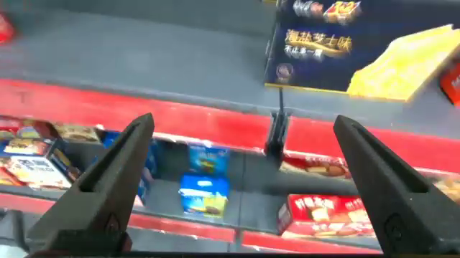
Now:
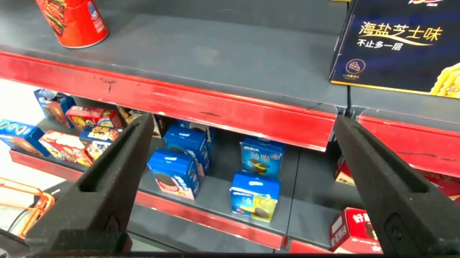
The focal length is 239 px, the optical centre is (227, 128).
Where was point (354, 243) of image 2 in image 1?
[297, 225]
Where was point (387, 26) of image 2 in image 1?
[308, 34]
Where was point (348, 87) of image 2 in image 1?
[280, 89]
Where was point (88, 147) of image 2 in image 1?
[6, 163]
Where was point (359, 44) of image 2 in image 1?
[286, 49]
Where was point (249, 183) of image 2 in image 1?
[198, 183]
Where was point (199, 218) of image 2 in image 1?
[151, 225]
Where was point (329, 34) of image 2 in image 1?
[260, 36]
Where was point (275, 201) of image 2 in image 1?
[224, 197]
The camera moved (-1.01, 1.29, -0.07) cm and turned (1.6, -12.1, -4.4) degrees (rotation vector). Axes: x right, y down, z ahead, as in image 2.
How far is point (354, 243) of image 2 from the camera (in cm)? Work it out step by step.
Same point in image 1: (297, 225)
Lens distortion: small
Without the rotation = (297, 225) rotated by (-1.6, 12.1, 4.4) degrees = (349, 250)
Parallax in y = 250 - 243 = 7 px, too small to triangulate
Estimated depth ≈ 44.3 cm
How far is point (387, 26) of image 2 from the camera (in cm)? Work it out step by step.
Same point in image 1: (308, 34)
Lens distortion: small
Without the rotation = (308, 34) rotated by (-1.6, 12.1, 4.4) degrees = (376, 41)
Parallax in y = 41 - 26 = 15 px
Pixels from centre = 41 - 128 = -87 px
Depth = (focal length × move down - pixels from centre × move ahead) / parallax = (239 × 1.29 - (-87) × (-0.07)) / 15 = (308.31 - 6.09) / 15 = 302.22 / 15 = 20.1 cm
